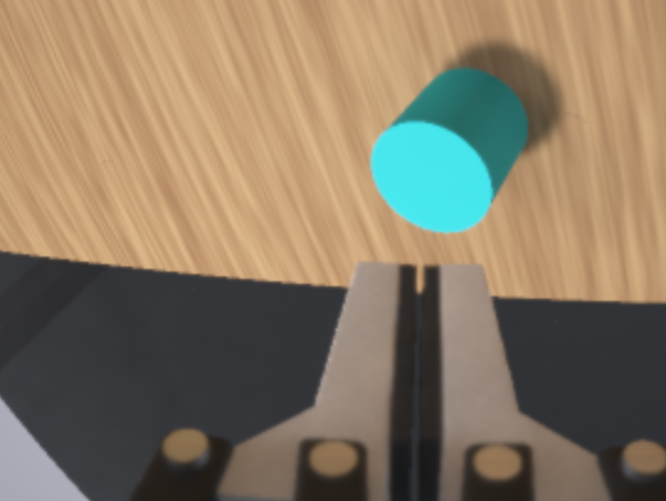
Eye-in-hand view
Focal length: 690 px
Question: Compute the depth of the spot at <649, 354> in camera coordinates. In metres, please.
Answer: Roughly 1.286 meters from the viewpoint.

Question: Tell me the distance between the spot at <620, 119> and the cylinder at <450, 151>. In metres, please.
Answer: About 0.052 meters apart.

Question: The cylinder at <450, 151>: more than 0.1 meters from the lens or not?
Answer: yes

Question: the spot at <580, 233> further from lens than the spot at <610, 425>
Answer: no

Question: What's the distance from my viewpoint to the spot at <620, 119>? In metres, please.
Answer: I'd say 0.178 meters.

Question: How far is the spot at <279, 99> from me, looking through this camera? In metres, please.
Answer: Around 0.240 meters.

